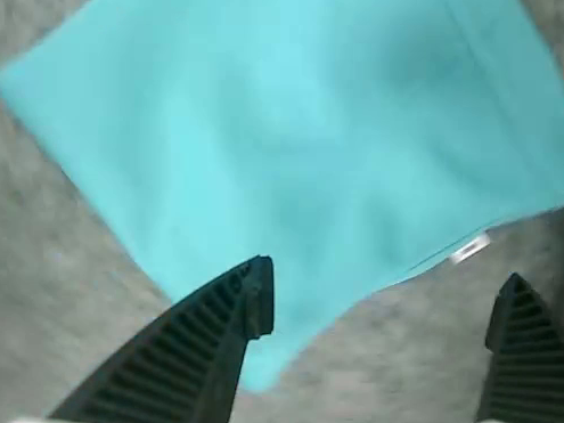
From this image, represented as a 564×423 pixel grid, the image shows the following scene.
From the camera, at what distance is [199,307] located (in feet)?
0.36

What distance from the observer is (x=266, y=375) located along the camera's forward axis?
23.2 centimetres

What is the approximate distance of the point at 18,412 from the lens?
0.25m

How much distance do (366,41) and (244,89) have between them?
0.164 feet

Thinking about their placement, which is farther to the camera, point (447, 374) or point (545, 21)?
point (447, 374)

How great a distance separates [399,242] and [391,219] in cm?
1.0

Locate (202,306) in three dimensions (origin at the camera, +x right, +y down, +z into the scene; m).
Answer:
(-0.017, 0.020, 0.112)

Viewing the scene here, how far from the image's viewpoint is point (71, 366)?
0.24 meters

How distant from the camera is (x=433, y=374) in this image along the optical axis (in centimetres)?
22.7

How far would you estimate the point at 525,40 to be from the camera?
187mm

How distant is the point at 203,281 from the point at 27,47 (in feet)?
0.37

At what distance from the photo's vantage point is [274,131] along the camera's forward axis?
0.20 metres

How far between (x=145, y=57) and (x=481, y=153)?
135mm

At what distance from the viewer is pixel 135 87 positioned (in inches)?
7.86

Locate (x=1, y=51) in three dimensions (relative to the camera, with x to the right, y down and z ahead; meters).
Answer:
(-0.107, -0.061, 0.201)

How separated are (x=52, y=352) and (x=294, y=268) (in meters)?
0.11

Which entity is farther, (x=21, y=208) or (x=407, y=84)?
(x=21, y=208)

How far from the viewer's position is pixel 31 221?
220 millimetres

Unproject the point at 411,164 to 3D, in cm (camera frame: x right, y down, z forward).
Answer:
(5.1, -1.8, 20.0)

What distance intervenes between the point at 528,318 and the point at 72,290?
0.611ft

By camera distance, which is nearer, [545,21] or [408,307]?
[545,21]
